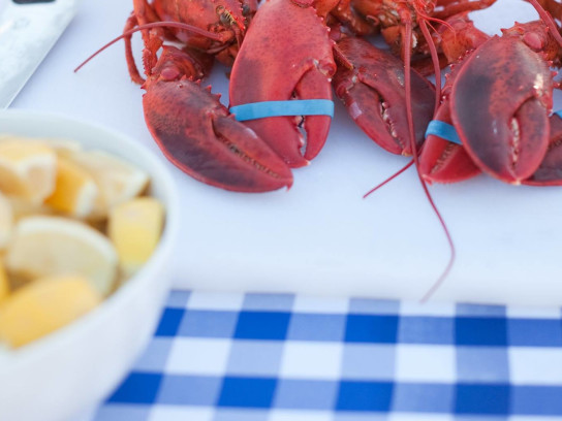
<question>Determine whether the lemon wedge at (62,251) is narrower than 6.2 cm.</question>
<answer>Yes</answer>
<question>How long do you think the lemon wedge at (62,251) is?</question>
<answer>5.2 cm</answer>
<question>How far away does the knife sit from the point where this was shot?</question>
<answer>91.8 cm</answer>
